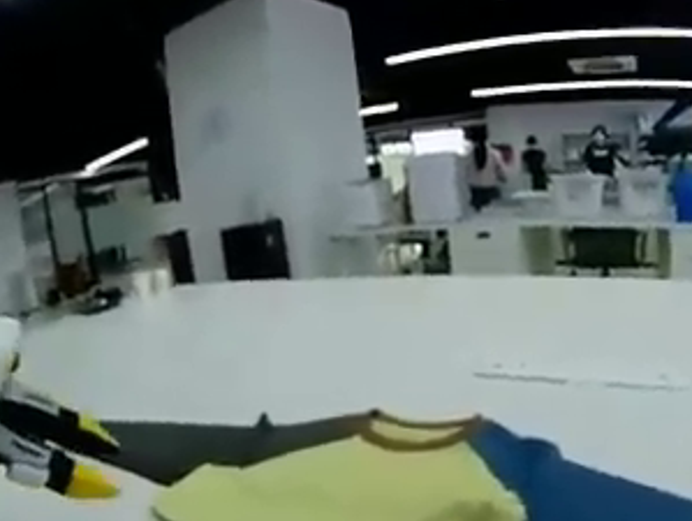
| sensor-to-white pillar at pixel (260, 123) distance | 10.1 ft |
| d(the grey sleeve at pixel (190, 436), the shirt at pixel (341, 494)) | 0.8 ft |
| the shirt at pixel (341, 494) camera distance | 1.3 ft |
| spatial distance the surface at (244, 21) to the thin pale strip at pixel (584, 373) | 10.5 ft |
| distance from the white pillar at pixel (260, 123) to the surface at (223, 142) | 1.1 ft |
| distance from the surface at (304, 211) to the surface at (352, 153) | 2.4 ft |
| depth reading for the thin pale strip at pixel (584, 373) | 1.9 ft |
